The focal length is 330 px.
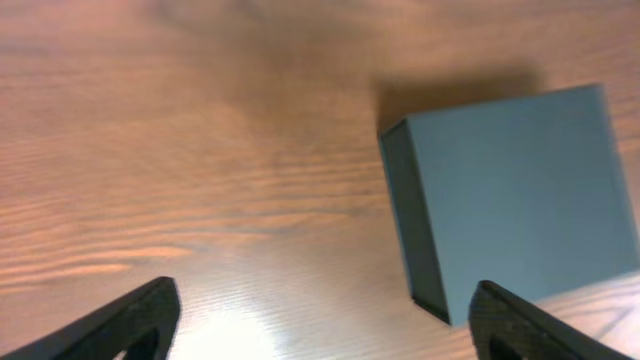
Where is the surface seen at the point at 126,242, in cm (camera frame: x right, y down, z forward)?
(-19.0, 6.0, 31.3)

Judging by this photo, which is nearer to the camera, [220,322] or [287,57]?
[220,322]

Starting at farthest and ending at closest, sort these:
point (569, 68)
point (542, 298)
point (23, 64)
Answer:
1. point (569, 68)
2. point (23, 64)
3. point (542, 298)

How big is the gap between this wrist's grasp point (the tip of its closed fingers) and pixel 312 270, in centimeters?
24.9

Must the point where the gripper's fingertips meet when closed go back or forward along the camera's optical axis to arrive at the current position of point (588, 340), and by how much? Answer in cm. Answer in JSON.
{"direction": "back", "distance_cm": 3.4}

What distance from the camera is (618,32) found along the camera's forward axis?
0.422m

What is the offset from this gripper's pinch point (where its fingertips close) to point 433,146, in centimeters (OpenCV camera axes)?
(9.7, -6.3, 18.5)

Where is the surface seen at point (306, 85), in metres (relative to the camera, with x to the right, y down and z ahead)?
(-0.017, -0.103, 0.354)

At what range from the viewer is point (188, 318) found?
31.5 centimetres

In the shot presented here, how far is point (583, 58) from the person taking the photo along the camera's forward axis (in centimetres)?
41.1

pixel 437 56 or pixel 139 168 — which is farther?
pixel 437 56

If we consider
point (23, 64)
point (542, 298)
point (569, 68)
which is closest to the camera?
point (542, 298)

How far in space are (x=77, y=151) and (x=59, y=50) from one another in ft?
0.341

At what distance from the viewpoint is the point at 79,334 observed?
0.061 meters

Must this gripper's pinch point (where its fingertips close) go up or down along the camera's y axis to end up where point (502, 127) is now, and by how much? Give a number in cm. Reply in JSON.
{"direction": "up", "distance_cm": 8.1}

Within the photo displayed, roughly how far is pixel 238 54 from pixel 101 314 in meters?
0.325

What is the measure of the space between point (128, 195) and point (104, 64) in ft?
0.446

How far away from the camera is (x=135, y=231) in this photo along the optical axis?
315 millimetres

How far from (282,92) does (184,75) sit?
10.2 centimetres

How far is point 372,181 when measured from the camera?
0.355 m

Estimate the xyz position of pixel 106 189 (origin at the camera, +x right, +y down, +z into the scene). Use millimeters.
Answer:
(-211, 9, 315)

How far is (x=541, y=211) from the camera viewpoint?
290 millimetres

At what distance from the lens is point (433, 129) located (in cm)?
28.1

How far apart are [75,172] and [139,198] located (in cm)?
6.5

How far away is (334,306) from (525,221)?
0.199 meters

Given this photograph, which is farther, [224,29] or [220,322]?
[224,29]

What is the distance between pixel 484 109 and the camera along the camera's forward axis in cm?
29.0
